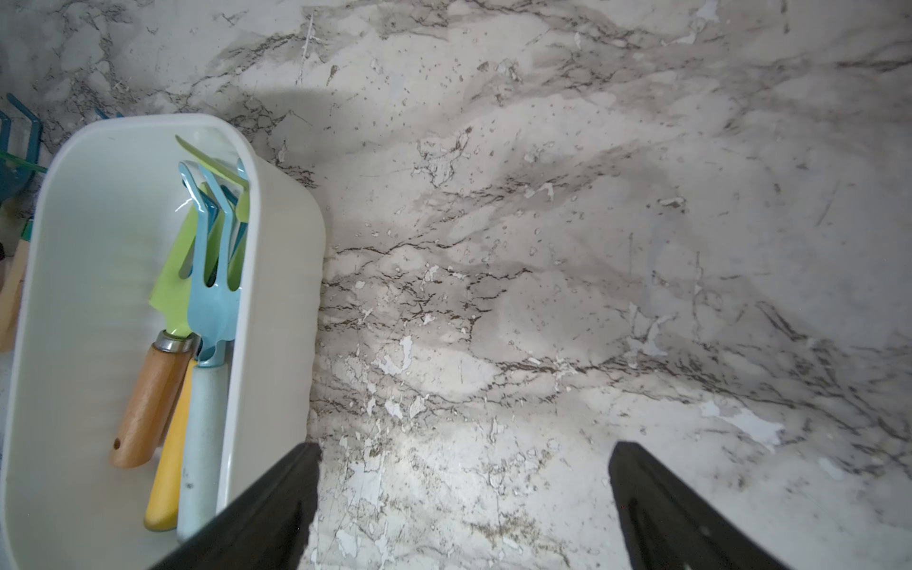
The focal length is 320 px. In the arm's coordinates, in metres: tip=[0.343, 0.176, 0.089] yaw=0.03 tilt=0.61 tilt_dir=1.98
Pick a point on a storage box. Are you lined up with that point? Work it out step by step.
Storage box: pixel (276, 295)
Where the gripper would land if lowered straight down: (496, 399)
Gap right in the picture ≈ -0.102 m
Gap up in the picture ≈ 0.050 m
Picture right, in the arm's axes = (cos(yaw), sin(yaw)) = (cos(0.03), sin(0.03)) = (1.000, 0.030)
Picture up, in the arm's axes = (-sin(yaw), cos(yaw)) = (-0.030, 1.000)
Move = gap right × picture right + gap up × picture up = -0.102 × (1.000, 0.030) + 0.050 × (-0.030, 1.000) = (-0.103, 0.047) m
Goal = tip + move = (0.343, 0.176) + (-0.103, 0.047) = (0.240, 0.223) m
Length of the move = √((-0.103)² + 0.047²) = 0.113 m
Lined up (within 0.02 m)? 0.113 ≥ 0.02, so no
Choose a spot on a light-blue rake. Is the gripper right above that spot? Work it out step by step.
Light-blue rake: pixel (213, 309)
Where the gripper would land if lowered straight down: (496, 399)
Gap right in the picture ≈ -0.176 m
Gap up in the picture ≈ 0.043 m
Picture right, in the arm's axes = (cos(yaw), sin(yaw)) = (cos(0.03), sin(0.03)) = (1.000, 0.030)
Picture up, in the arm's axes = (-sin(yaw), cos(yaw)) = (-0.030, 1.000)
Move = gap right × picture right + gap up × picture up = -0.176 × (1.000, 0.030) + 0.043 × (-0.030, 1.000) = (-0.177, 0.038) m
Goal = tip + move = (0.343, 0.176) + (-0.177, 0.038) = (0.166, 0.214) m
Length of the move = √((-0.177)² + 0.038²) = 0.181 m
Lined up (within 0.02 m)? 0.181 ≥ 0.02, so no
